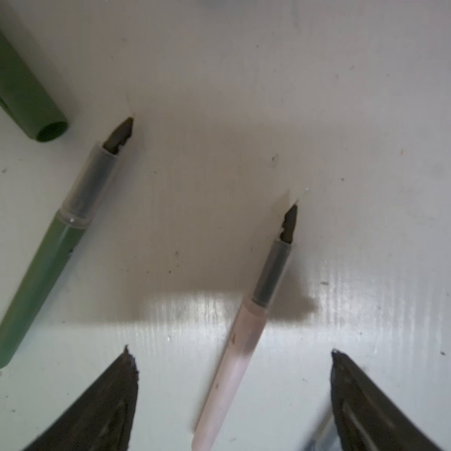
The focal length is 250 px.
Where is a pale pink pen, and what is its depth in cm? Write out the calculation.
Pixel: (251, 318)
Edges: (234, 323), (261, 333)
Size in pixels = √((261 - 234)² + (333 - 323)²) = 29 px
True size ≈ 1.3 cm
Depth = focal length × true size / size in pixels = 250 × 1.3 / 29 = 11.2 cm
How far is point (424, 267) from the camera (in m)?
0.104
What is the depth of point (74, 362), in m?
0.121
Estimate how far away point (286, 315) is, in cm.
11.3
